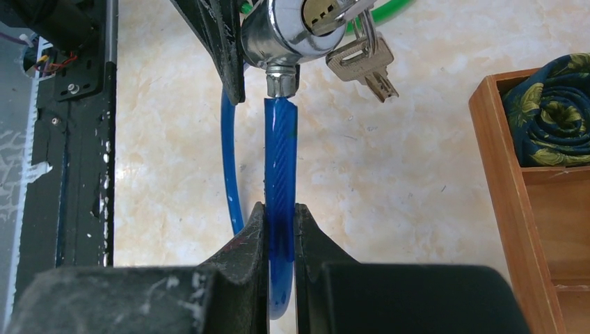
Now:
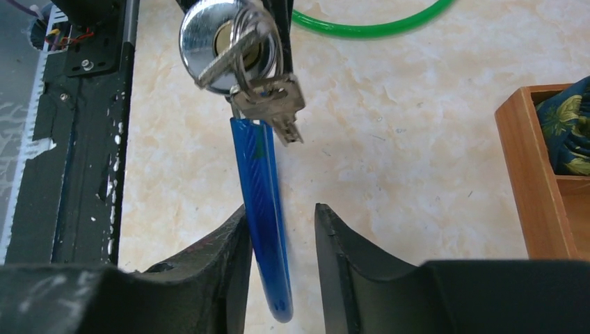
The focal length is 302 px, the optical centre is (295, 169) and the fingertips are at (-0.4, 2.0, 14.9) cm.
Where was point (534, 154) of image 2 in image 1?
[501, 146]
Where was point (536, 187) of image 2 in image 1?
[505, 180]
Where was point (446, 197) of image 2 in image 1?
[419, 194]
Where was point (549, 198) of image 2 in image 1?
[515, 192]
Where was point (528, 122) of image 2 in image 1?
[494, 113]
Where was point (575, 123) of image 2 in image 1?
[538, 112]
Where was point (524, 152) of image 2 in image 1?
[493, 143]
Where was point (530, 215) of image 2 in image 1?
[502, 208]
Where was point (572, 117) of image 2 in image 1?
[533, 108]
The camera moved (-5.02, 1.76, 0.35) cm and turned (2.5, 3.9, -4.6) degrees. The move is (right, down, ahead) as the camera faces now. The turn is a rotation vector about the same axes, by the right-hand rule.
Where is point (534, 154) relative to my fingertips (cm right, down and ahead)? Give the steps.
In image 1: (501, 146)
Lens distortion: small
Without the rotation = (501, 146) rotated by (-2.5, -3.9, 4.6) degrees = (473, 175)
Parallax in x = 473 - 534 = -61 px
Pixels from centre = 473 - 295 = 178 px
Depth = (focal length × move right - pixels from centre × move ahead) / parallax = (302 × (-5.02) - 178 × 0.35) / (-61) = (-1516.04 - 62.3) / (-61) = -1578.34 / (-61) = 25.9 cm
Right of the camera ≈ 20.9 cm
Down from the camera ≈ -1.3 cm
From the fingertips = (right, down, depth) - fingertips = (20.9, -1.3, 25.9) - (-0.4, 2.0, 14.9) = (21.3, -3.3, 11.0) cm
Between the fingers? no
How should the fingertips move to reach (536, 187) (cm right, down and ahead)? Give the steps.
In image 1: (505, 180)
Lens distortion: small
Without the rotation = (505, 180) rotated by (-2.5, -3.9, 4.6) degrees = (475, 208)
Parallax in x = 475 - 536 = -61 px
Pixels from centre = 475 - 295 = 180 px
Depth = (focal length × move right - pixels from centre × move ahead) / parallax = (302 × (-5.02) - 180 × 0.35) / (-61) = (-1516.04 - 63) / (-61) = -1579.04 / (-61) = 25.9 cm
Right of the camera ≈ 21.0 cm
Down from the camera ≈ 1.6 cm
From the fingertips = (right, down, depth) - fingertips = (21.0, 1.6, 25.9) - (-0.4, 2.0, 14.9) = (21.4, -0.4, 11.0) cm
Between the fingers? no
